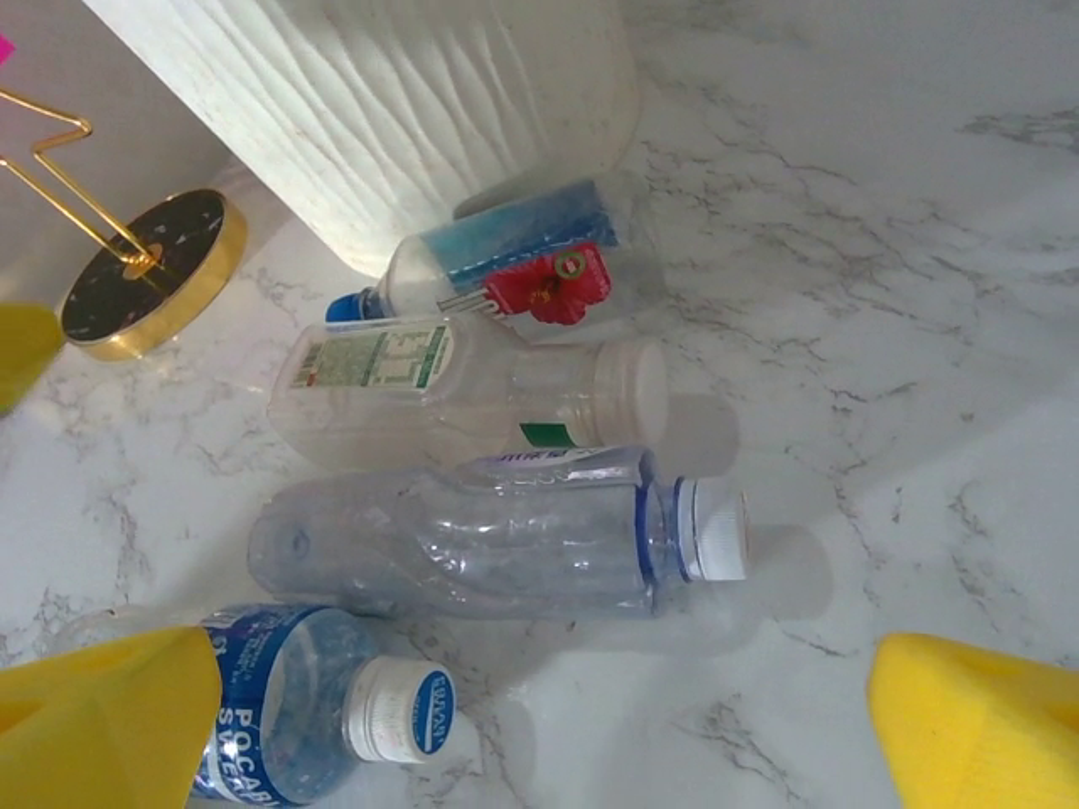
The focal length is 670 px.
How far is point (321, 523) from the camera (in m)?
0.236
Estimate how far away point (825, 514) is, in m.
0.225
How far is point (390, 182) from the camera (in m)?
0.313
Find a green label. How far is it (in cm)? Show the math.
Location: (552, 437)
Edge pixels: (525, 435), (569, 435)
Size in the image = 569 - 525 = 44 px
Physical size: about 1.7 cm
Depth = focal length * physical size / size in the image = 670 * 1.7 / 44 = 25.9 cm
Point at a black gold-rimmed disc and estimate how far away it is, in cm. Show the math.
Location: (122, 312)
Edge pixels: (82, 349), (228, 204)
Size in the image = sqrt((228 - 82)^2 + (349 - 204)^2) = 206 px
Physical size: about 14.4 cm
Depth = focal length * physical size / size in the image = 670 * 14.4 / 206 = 46.8 cm
